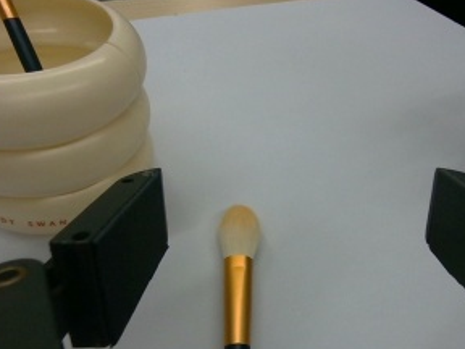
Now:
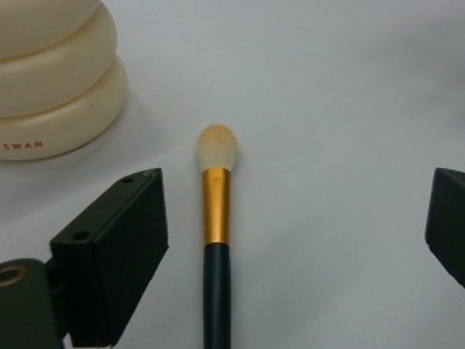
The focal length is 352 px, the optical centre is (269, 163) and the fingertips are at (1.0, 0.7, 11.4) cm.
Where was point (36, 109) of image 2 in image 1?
[65, 190]
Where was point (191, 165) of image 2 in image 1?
[212, 246]
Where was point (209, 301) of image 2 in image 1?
out of view
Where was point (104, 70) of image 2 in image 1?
[135, 149]
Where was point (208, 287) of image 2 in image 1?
out of view
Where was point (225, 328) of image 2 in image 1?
out of view
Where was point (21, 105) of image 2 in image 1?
[52, 188]
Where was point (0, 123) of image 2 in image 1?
[28, 202]
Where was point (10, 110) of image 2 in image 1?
[40, 192]
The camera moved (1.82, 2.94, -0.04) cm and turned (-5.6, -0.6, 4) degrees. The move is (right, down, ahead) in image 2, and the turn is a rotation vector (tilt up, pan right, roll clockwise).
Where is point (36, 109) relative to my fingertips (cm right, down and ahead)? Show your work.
Same point in image 1: (65, 190)
Lens distortion: small
Without the rotation = (65, 190) rotated by (5.6, 0.6, -4) degrees = (72, 169)
Parallax in y = 169 - 109 = 60 px
Pixels from centre = 169 - 163 = 6 px
Depth = (focal length * move down - pixels from centre * move ahead) / parallax = (352 * 2.94 - 6 * (-0.04)) / 60 = (1034.88 - (-0.24)) / 60 = 1035.12 / 60 = 17.3 cm
Right of the camera = (x - centre x) * depth / focal length = (36 - 269) * 17.3 / 352 = -11.5 cm
Down from the camera = (y - centre y) * depth / focal length = (109 - 163) * 17.3 / 352 = -2.7 cm
From the fingertips = (right, down, depth) - fingertips = (-11.5, -2.7, 17.3) - (1.0, 0.7, 11.4) = (-12.5, -3.4, 5.9) cm
Would closing now pinch that exact spot? no
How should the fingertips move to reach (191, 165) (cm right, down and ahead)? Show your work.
Same point in image 1: (212, 246)
Lens distortion: small
Without the rotation = (212, 246) rotated by (5.6, 0.6, -4) degrees = (221, 214)
Parallax in y = 214 - 165 = 49 px
Pixels from centre = 214 - 163 = 51 px
Depth = (focal length * move down - pixels from centre * move ahead) / parallax = (352 * 2.94 - 51 * (-0.04)) / 49 = (1034.88 - (-2.04)) / 49 = 1036.92 / 49 = 21.2 cm
Right of the camera = (x - centre x) * depth / focal length = (191 - 269) * 21.2 / 352 = -4.7 cm
Down from the camera = (y - centre y) * depth / focal length = (165 - 163) * 21.2 / 352 = 0.1 cm
From the fingertips = (right, down, depth) - fingertips = (-4.7, 0.1, 21.2) - (1.0, 0.7, 11.4) = (-5.7, -0.6, 9.8) cm
Would closing now pinch that exact spot? no
